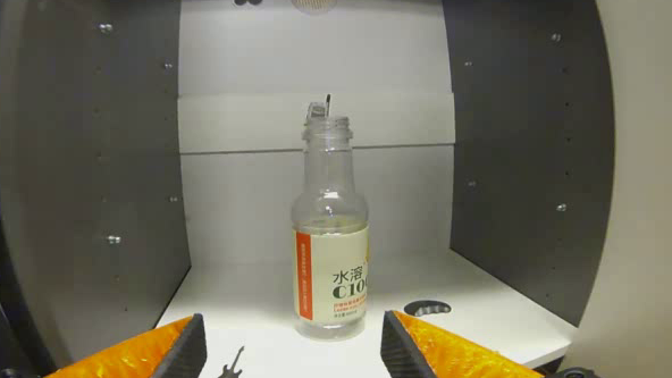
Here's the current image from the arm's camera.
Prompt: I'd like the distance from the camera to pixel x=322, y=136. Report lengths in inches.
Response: Approx. 10.7 in

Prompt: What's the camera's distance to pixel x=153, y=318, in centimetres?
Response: Approx. 27.4 cm

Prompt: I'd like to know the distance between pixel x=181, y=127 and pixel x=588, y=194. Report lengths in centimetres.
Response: Approx. 44.0 cm

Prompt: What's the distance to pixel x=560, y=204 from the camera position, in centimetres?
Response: Approx. 27.8 cm

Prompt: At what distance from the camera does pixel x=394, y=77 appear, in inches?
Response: Approx. 17.3 in

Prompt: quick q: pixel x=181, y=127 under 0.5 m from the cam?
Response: Yes

